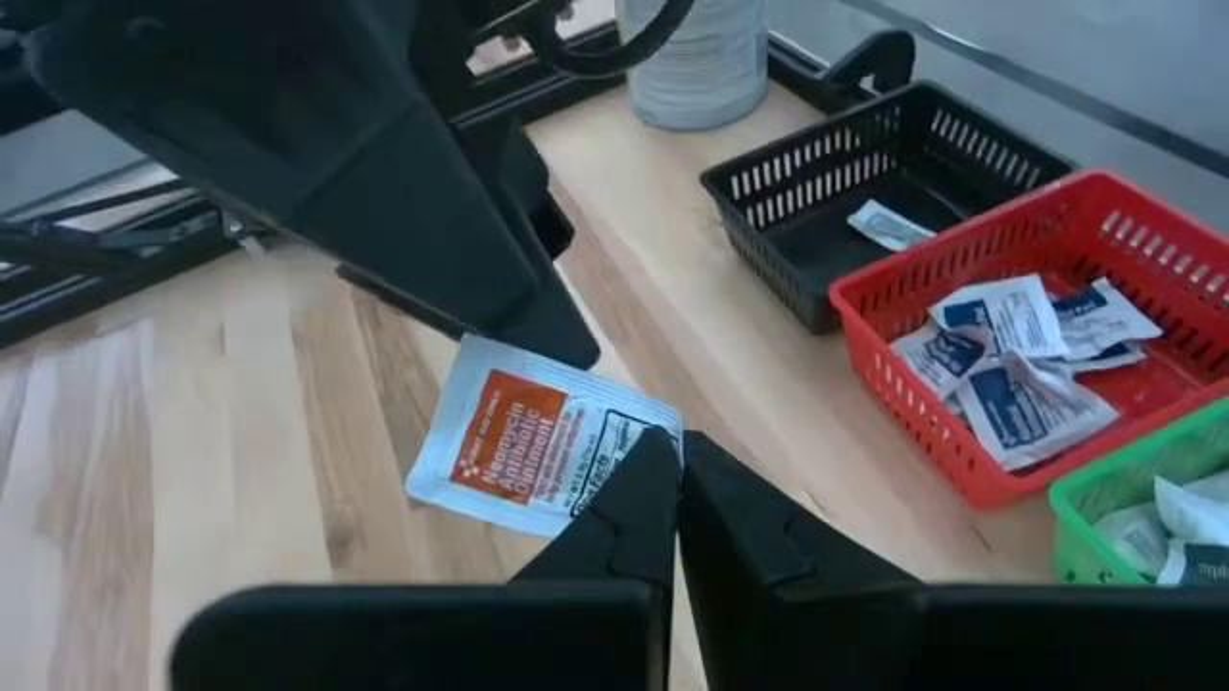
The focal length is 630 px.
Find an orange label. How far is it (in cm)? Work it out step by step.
Position in the image: (496, 469)
Edge pixels: (489, 492), (529, 380)
Apparent span = sqrt((529 - 489)^2 + (492 - 380)^2) = 119 px
Real span: about 2.1 cm
Depth = focal length * real span / apparent span = 630 * 2.1 / 119 = 11.1 cm
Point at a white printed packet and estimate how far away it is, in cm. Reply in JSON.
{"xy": [1103, 323], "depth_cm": 29.1}
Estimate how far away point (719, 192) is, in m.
0.339
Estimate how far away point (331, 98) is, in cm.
10.0
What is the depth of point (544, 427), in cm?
11.0
